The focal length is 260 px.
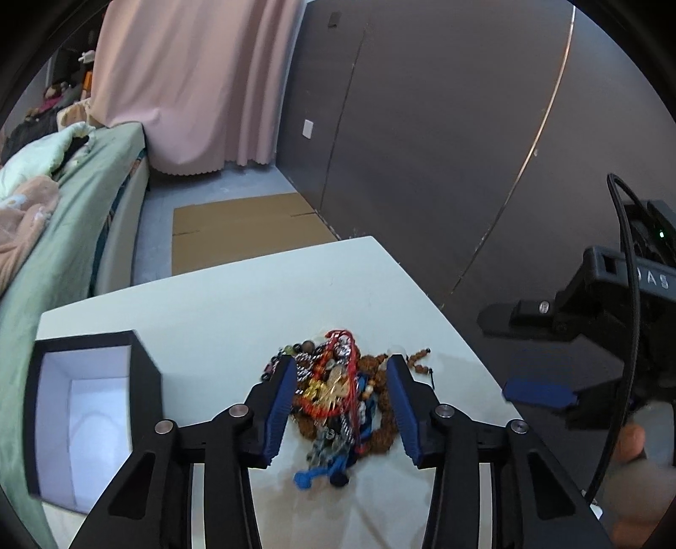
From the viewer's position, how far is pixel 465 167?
1.695ft

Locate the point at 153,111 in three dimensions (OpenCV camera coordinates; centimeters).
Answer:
(-92.9, -90.4, 79.2)

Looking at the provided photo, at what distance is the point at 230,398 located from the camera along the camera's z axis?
16.6cm

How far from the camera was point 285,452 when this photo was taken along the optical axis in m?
0.15

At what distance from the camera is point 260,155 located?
1.36 meters

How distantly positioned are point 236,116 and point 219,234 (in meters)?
0.74

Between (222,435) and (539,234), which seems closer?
(222,435)

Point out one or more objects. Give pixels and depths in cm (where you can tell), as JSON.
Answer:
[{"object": "open black box", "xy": [85, 418]}, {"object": "bed", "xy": [64, 202]}, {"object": "white table", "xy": [237, 304], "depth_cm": 22.3}, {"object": "dark panel wall", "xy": [444, 148], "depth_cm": 54.6}]

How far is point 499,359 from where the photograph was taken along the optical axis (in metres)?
0.55

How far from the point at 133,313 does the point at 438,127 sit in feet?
2.37

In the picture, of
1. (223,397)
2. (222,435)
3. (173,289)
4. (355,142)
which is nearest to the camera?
(222,435)

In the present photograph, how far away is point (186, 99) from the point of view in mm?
852

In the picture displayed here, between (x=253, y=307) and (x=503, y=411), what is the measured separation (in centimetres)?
25.5

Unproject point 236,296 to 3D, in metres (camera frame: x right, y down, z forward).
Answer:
(-0.097, 0.002, 0.229)

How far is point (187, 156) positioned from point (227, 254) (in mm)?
695

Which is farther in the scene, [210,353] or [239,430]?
[210,353]

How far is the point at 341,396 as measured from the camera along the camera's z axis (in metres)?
0.14

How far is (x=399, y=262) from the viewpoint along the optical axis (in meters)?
0.80
